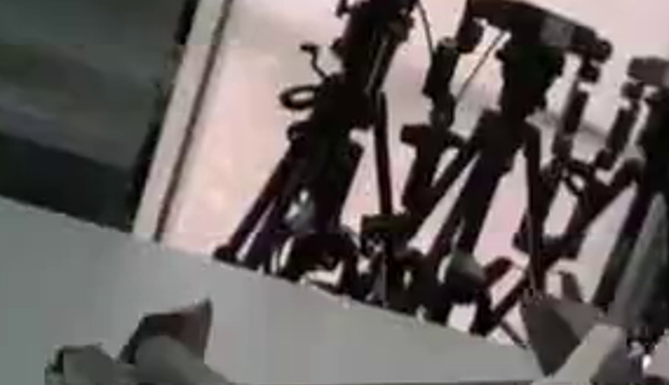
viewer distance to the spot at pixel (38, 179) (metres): 1.4
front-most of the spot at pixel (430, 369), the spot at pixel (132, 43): spot at pixel (430, 369)
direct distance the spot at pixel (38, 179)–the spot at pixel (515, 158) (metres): 0.8
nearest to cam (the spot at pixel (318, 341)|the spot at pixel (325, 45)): spot at pixel (318, 341)
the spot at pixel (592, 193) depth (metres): 1.4
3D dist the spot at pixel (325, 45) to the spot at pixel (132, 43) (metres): 0.3
